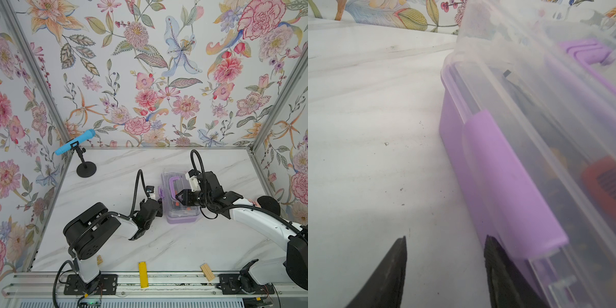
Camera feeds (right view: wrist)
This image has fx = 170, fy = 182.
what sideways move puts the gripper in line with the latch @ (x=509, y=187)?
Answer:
Right 2.9 cm.
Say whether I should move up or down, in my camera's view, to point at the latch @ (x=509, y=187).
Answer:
Up.
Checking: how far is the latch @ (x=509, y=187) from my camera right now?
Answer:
Roughly 7.6 cm.
